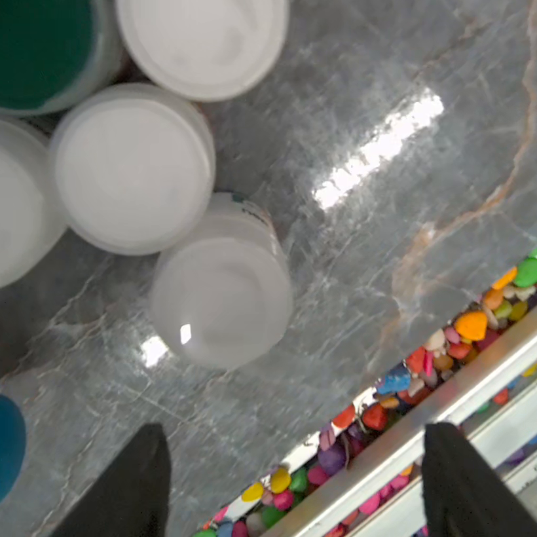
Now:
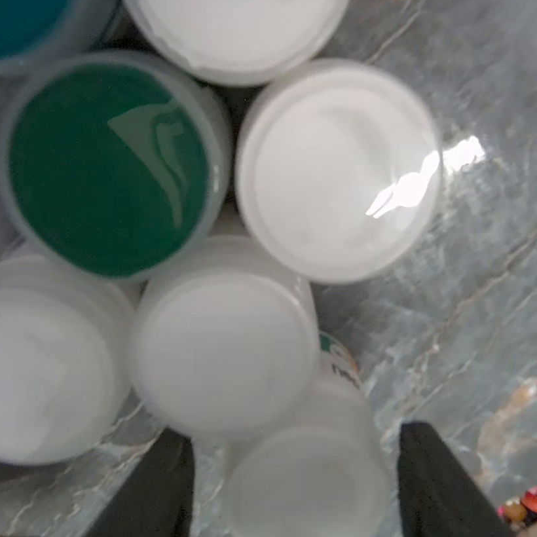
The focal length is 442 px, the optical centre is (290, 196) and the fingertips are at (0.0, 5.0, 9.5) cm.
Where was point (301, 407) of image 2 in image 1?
[207, 225]
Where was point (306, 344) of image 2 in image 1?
[199, 159]
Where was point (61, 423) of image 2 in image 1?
[0, 249]
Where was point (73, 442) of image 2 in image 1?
[13, 267]
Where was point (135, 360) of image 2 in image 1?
[56, 186]
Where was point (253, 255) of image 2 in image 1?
[143, 89]
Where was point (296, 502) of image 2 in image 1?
[212, 304]
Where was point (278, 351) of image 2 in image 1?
[176, 167]
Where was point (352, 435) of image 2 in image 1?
[252, 242]
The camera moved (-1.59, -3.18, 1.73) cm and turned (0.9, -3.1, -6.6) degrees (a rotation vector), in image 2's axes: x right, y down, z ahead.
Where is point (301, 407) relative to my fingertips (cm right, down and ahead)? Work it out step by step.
Same point in image 1: (207, 225)
Lens distortion: small
With the camera's turn undone = (207, 225) rotated by (-0.9, 3.1, 6.6) degrees = (228, 223)
Shift in y = 223 - 407 = -184 px
Pixels from centre = 223 - 196 = 27 px
Depth = (focal length × move down - pixels from centre × move ahead) / shift = (442 × (-3.18) - 27 × 1.73) / (-184) = (-1405.56 - 46.71) / (-184) = -1452.27 / (-184) = 7.9 cm
Right of the camera ≈ 0.2 cm
Down from the camera ≈ 3.6 cm
From the fingertips = (right, down, depth) - fingertips = (0.2, 3.6, 7.9) - (0.0, 5.0, 9.5) = (0.2, -1.4, -1.6) cm
If I closed now, would that point be between the fingertips? no
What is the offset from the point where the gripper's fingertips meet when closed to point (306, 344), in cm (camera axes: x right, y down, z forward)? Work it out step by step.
Same point in image 1: (199, 159)
Lens distortion: small
With the camera's turn undone = (199, 159) rotated by (-0.9, 3.1, 6.6) degrees = (228, 158)
Shift in y = 158 - 344 = -186 px
Pixels from centre = 158 - 196 = -38 px
Depth = (focal length × move down - pixels from centre × move ahead) / shift = (442 × (-3.18) - (-38) × 1.73) / (-186) = (-1405.56 - (-65.74)) / (-186) = -1339.82 / (-186) = 7.2 cm
Right of the camera = (x - centre x) × depth / focal length = (306 - 290) × 7.2 / 442 = 0.3 cm
Down from the camera = (y - centre y) × depth / focal length = (344 - 196) × 7.2 / 442 = 2.4 cm
From the fingertips = (right, down, depth) - fingertips = (0.3, 2.4, 7.2) - (0.0, 5.0, 9.5) = (0.3, -2.6, -2.3) cm
If I closed now, would that point be between the fingertips? no
